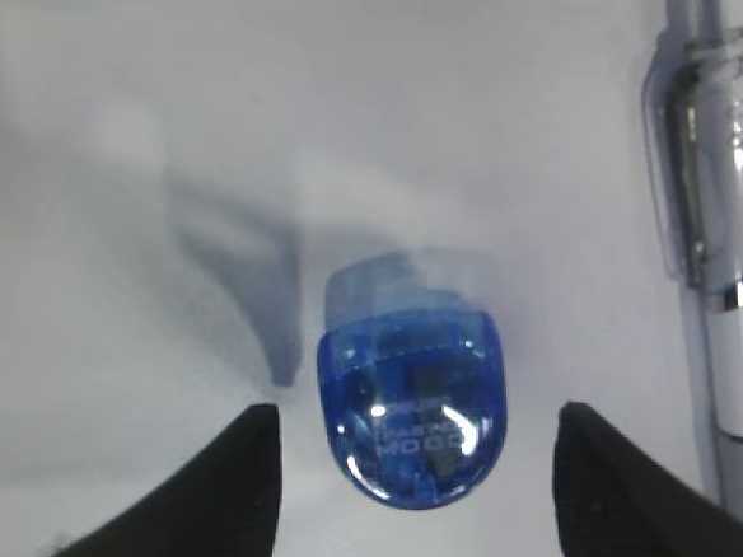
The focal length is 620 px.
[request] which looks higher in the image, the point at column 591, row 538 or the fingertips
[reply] In the image, the fingertips appear higher than the point at column 591, row 538.
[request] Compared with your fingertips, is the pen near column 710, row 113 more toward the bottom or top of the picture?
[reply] The pen near column 710, row 113 is closer to the top edge than the fingertips.
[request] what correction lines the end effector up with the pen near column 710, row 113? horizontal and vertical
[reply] 5 cm to the right and 6 cm up in the gripper frame.
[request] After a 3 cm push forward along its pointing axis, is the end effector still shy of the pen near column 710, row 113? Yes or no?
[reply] no
